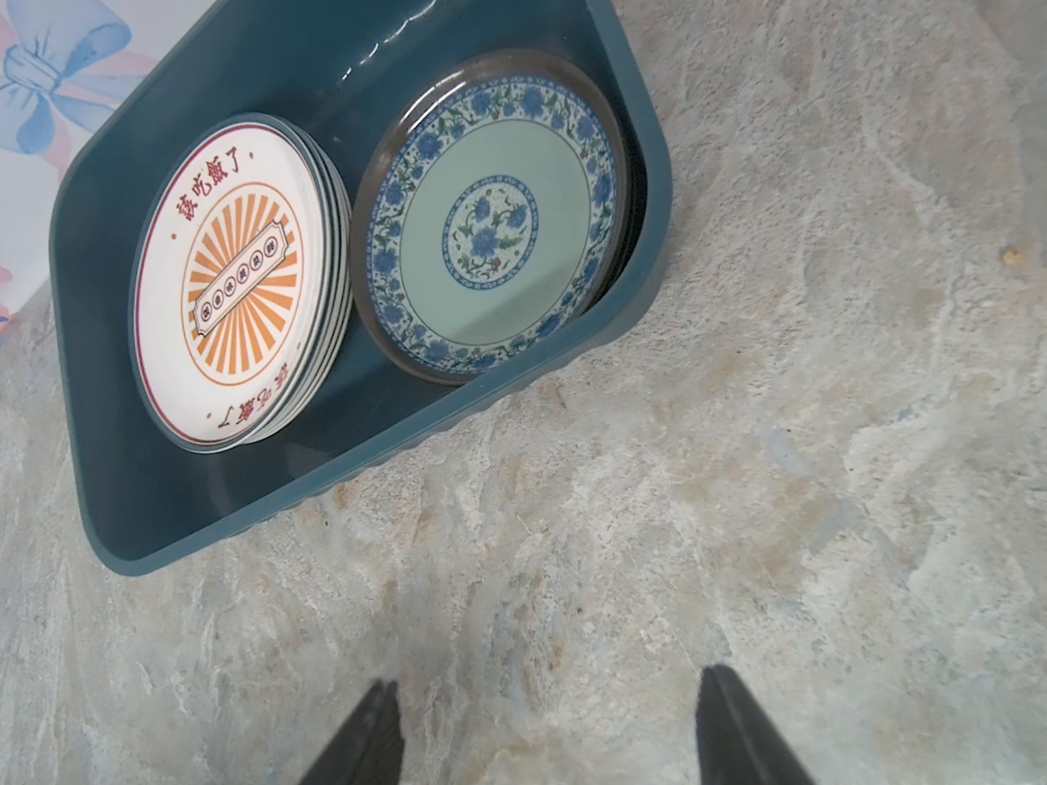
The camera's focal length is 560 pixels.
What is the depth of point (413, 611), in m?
0.301
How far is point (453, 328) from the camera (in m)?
0.277
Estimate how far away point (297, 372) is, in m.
0.287
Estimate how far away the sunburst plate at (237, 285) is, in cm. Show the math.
Real size ≈ 17.6 cm
Edge pixels: (239, 116), (239, 442)
Apparent size = 442 − 116 = 326 px
Distance = focal length × real size / apparent size = 560 × 17.6 / 326 = 30.2 cm
